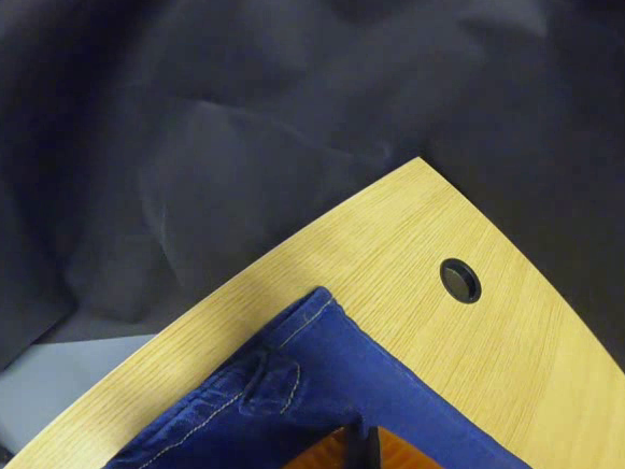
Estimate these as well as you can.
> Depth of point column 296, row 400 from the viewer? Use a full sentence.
Point column 296, row 400 lies at roughly 19.7 cm from the camera.
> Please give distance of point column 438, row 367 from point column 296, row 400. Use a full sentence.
The direct distance between point column 438, row 367 and point column 296, row 400 works out to 13.6 cm.
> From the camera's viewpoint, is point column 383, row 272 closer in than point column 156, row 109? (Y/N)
Y
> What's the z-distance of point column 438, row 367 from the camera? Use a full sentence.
The range from the camera to point column 438, row 367 is 26.0 cm.
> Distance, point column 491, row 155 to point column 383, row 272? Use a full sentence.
The real-world distance between point column 491, row 155 and point column 383, row 272 is approximately 20.4 cm.
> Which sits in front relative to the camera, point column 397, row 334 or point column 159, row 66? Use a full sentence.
When point column 397, row 334 and point column 159, row 66 are compared by distance to the camera, the closer is point column 397, row 334.
